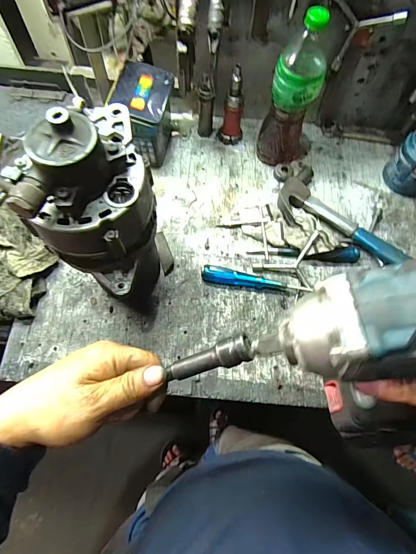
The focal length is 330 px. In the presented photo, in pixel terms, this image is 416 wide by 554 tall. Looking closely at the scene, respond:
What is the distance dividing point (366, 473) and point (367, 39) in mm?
1447

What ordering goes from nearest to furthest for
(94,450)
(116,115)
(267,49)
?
(116,115), (267,49), (94,450)

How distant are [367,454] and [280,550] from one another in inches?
53.14

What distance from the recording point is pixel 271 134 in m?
0.609

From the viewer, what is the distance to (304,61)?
0.516 m

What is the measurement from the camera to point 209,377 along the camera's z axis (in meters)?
0.524

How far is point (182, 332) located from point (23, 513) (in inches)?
41.48

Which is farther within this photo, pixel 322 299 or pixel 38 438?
pixel 38 438

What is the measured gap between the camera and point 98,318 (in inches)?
21.69

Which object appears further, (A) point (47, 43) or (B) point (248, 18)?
(A) point (47, 43)

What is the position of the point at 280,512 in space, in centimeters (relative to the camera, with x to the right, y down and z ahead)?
(5.8, 18.7, 27.3)

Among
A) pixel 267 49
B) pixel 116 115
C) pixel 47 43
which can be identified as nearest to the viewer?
pixel 116 115

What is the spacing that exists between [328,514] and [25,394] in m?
0.254

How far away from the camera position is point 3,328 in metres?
0.565

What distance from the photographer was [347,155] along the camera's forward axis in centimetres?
69.5

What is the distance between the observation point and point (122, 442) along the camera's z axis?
4.257 feet

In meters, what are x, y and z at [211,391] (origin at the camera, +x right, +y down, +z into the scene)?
(0.004, 0.175, 0.518)

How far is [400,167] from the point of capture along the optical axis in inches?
24.48

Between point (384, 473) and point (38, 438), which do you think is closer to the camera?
point (38, 438)

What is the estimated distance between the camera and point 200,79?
608 millimetres

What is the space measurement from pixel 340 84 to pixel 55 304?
0.657m

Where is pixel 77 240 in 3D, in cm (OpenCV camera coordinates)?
(-13.6, -3.9, 34.5)

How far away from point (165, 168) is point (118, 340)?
350 mm
